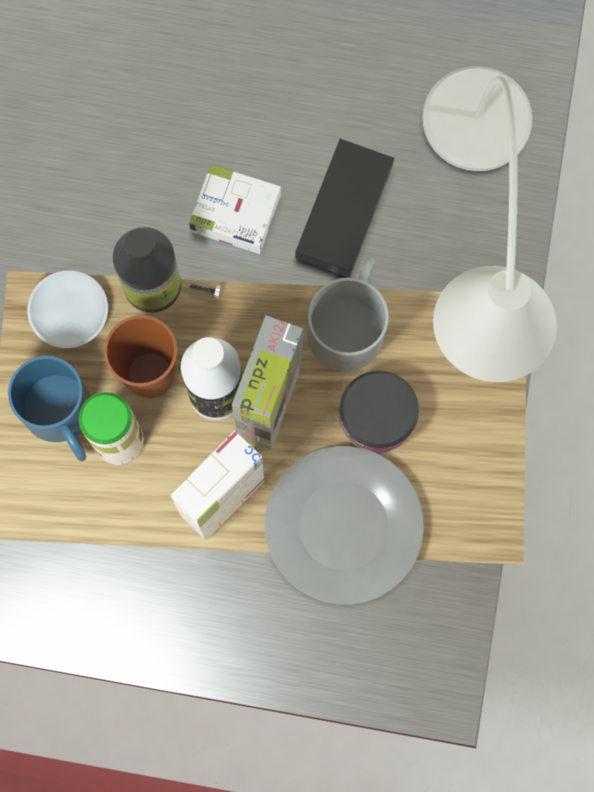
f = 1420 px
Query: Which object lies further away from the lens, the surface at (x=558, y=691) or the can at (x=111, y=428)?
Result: the surface at (x=558, y=691)
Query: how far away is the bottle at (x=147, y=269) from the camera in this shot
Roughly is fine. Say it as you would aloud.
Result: five feet
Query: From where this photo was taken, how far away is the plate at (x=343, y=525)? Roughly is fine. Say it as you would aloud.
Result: five feet
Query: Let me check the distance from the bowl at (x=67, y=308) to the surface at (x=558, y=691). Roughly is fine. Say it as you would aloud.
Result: four feet
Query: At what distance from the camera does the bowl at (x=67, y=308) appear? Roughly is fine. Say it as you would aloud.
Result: five feet
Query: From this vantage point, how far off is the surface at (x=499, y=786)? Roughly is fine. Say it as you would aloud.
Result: seven feet
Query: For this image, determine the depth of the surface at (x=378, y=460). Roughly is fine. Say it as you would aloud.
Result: five feet
